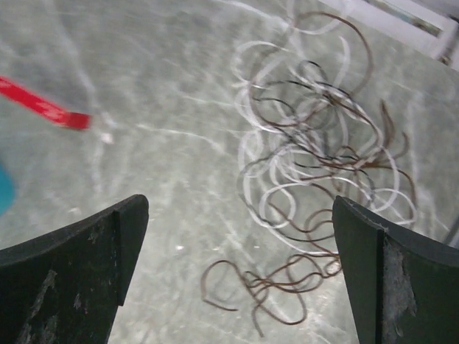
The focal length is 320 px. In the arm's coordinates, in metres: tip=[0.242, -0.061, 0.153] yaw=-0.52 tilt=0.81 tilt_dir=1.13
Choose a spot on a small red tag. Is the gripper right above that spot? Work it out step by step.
Small red tag: pixel (71, 119)
Where the gripper would land: (258, 176)
Offset right in the picture ≈ -0.158 m
Offset up in the picture ≈ 0.050 m
Picture right, in the arm's axes = (cos(yaw), sin(yaw)) = (cos(-0.52), sin(-0.52)) = (0.868, -0.497)
Picture up, in the arm's axes = (-sin(yaw), cos(yaw)) = (0.497, 0.868)
Move = offset right × picture right + offset up × picture up = -0.158 × (0.868, -0.497) + 0.050 × (0.497, 0.868) = (-0.112, 0.122) m
Target = tip + move = (0.242, -0.061) + (-0.112, 0.122) = (0.130, 0.061) m
Length of the move = √((-0.112)² + 0.122²) = 0.166 m
Lined up (within 0.02 m)? 0.166 ≥ 0.02, so no
